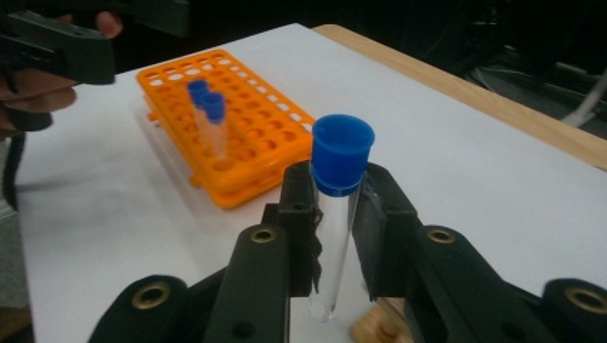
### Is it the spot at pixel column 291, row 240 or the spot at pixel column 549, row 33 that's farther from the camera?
spot at pixel column 549, row 33

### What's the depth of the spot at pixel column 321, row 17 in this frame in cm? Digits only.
152.8

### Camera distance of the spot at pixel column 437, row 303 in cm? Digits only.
5.5

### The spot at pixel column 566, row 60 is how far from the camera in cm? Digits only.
175.1

